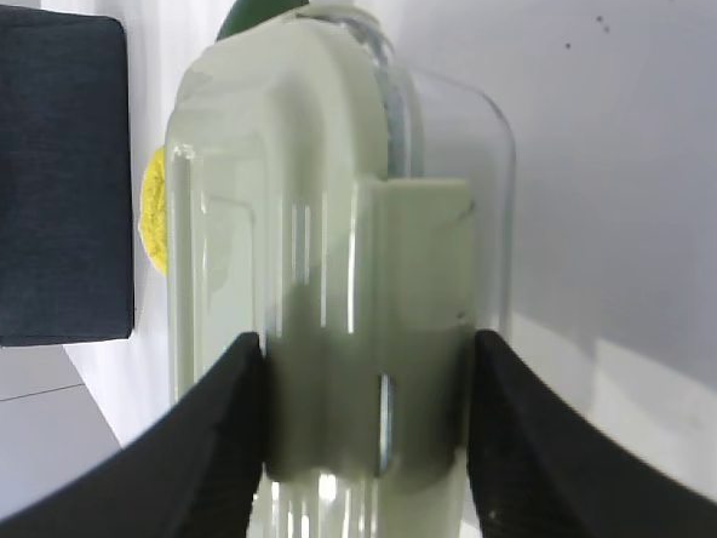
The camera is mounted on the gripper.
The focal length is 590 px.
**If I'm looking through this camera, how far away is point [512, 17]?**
14.1 cm

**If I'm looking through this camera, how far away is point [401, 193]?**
9.2 cm

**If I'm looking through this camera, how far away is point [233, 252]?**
13.0 cm

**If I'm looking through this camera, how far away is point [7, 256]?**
39.1 cm

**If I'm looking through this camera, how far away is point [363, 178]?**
9.2 cm

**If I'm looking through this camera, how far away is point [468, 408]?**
11.2 cm

